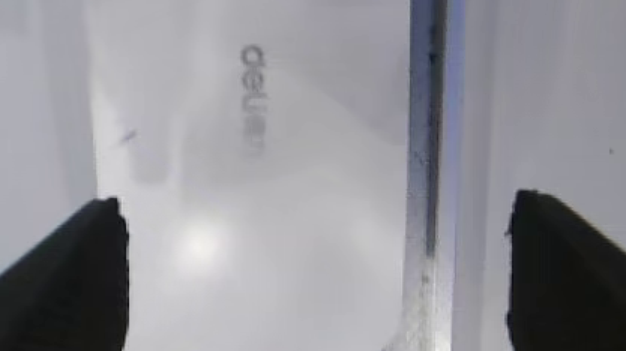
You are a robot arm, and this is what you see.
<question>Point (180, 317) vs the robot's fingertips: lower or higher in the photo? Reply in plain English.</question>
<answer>In the photo, point (180, 317) appears lower than the robot's fingertips.</answer>
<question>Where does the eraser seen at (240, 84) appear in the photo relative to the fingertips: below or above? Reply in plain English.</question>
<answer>The eraser seen at (240, 84) appears above the fingertips in the photo.</answer>
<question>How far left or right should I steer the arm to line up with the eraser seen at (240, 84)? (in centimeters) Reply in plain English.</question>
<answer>With respect to the gripper tips, the lateral displacement of the eraser seen at (240, 84) is 1.5 centimeters left.</answer>
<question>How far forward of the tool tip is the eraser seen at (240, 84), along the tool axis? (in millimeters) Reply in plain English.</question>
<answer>To be level with the eraser seen at (240, 84), the gripper must still advance 34 millimeters.</answer>
